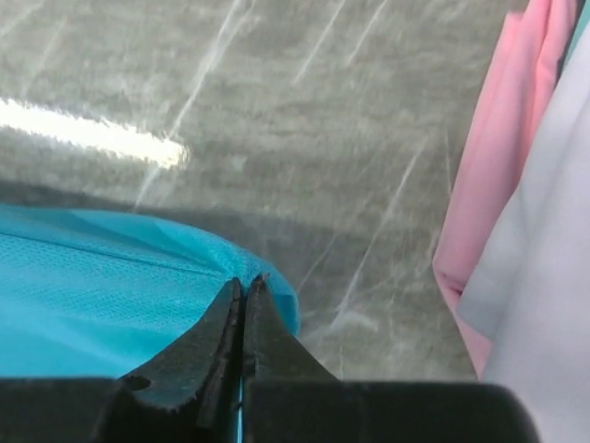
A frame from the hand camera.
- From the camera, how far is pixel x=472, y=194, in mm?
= 225
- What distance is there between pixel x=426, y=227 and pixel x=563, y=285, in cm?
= 8.5
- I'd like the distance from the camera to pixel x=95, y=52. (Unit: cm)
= 23.8
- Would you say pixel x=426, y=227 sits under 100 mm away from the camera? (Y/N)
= N
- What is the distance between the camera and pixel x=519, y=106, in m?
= 0.223
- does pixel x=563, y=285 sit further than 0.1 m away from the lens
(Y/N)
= Y
